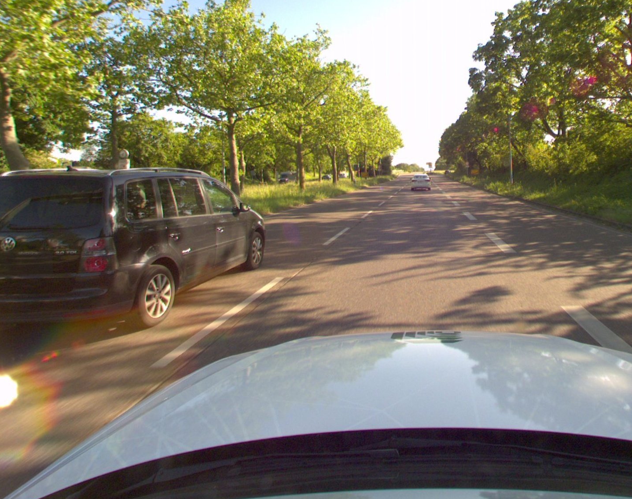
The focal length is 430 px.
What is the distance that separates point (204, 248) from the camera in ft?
19.2

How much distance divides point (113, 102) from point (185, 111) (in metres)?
4.93

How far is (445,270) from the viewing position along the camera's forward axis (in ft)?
22.7

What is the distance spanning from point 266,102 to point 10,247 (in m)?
19.8

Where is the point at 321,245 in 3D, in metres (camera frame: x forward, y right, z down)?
(10.13, 0.19, -0.11)

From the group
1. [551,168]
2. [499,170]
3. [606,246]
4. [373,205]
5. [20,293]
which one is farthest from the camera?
[499,170]

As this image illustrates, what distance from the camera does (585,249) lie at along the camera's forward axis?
7.73m

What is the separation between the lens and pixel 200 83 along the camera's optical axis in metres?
20.6

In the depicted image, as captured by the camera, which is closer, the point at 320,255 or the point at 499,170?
the point at 320,255

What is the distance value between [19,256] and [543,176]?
32683 millimetres

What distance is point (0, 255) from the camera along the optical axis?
3.75 m

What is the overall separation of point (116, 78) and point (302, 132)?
17.5 metres

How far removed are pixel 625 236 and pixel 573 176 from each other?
16.5 m

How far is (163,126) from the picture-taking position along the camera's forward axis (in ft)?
196

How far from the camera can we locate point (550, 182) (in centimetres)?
2660

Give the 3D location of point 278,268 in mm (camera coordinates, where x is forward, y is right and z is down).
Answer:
(7861, -553, 292)

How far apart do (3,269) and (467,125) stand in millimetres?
50794

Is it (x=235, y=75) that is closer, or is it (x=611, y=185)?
(x=611, y=185)

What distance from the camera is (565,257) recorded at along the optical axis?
7193 mm

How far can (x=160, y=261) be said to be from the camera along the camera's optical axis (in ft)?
16.9

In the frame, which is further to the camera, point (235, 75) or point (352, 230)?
point (235, 75)

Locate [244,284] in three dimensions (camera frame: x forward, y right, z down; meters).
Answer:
(6.92, -0.95, 0.46)

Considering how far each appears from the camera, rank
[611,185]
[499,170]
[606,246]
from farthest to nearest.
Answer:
[499,170] > [611,185] > [606,246]
